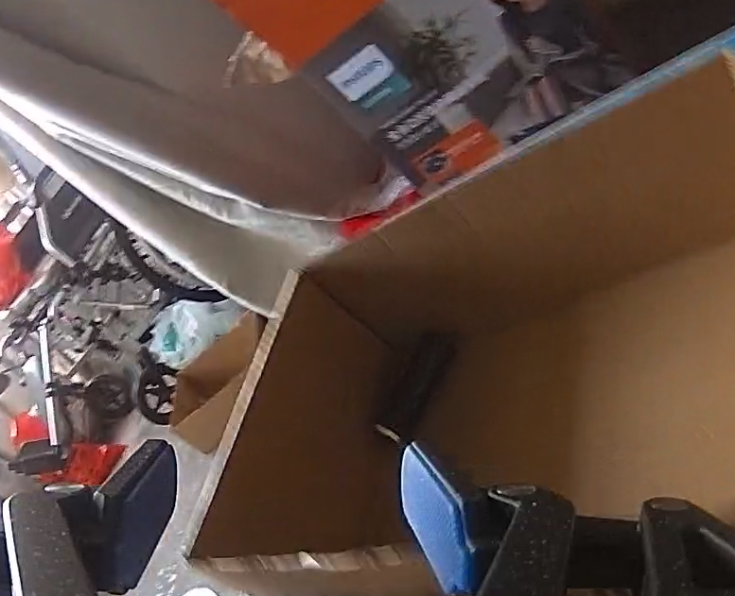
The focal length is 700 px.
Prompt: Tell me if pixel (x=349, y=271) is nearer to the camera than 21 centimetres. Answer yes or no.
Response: No.

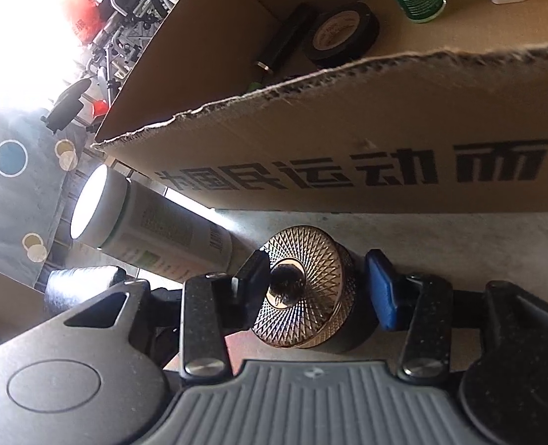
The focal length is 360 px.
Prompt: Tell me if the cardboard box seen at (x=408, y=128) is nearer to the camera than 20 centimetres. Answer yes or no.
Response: Yes.

